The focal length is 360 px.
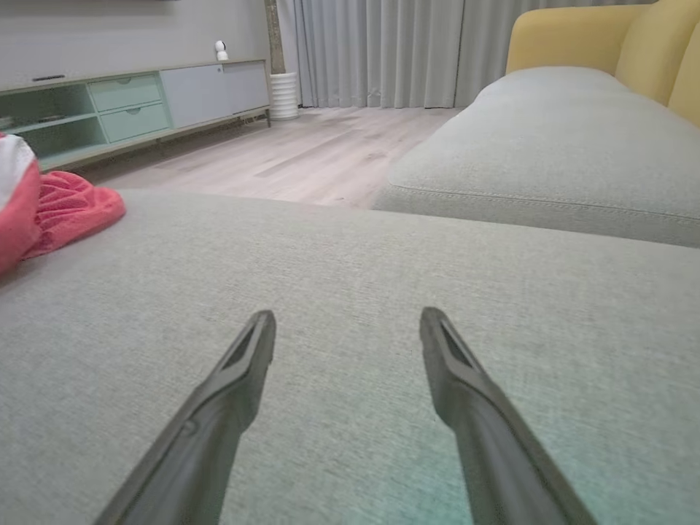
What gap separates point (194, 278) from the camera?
23.9cm

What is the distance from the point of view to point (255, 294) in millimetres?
215

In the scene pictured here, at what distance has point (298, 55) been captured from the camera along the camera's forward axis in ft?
12.57

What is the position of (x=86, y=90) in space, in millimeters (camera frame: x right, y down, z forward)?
(-1305, -856, 1784)

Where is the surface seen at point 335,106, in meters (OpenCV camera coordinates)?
(-0.153, -1.649, 3.959)

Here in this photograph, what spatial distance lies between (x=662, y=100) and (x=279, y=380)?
1.61 m

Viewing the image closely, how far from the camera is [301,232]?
30.1 centimetres

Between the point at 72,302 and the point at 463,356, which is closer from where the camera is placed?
the point at 463,356

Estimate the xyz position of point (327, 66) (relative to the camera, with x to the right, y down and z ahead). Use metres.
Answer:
(-0.234, -1.979, 3.789)

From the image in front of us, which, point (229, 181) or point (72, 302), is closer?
point (72, 302)

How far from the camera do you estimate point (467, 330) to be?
176 mm

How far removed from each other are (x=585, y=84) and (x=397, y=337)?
62.51 inches

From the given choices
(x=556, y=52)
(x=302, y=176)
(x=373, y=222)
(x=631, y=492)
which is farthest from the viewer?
(x=556, y=52)

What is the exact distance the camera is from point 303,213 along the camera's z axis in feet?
1.18

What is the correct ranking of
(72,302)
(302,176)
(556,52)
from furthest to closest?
(556,52) → (302,176) → (72,302)

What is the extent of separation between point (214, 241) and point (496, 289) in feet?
0.70

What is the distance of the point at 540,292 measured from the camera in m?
0.20

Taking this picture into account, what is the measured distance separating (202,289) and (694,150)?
72.2 centimetres

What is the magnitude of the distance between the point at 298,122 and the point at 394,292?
337.6cm

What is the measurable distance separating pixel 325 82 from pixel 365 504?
167.02 inches

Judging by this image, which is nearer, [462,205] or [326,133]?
[462,205]

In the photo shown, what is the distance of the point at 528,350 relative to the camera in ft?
0.53

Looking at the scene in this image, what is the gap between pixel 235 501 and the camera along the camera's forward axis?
112 mm
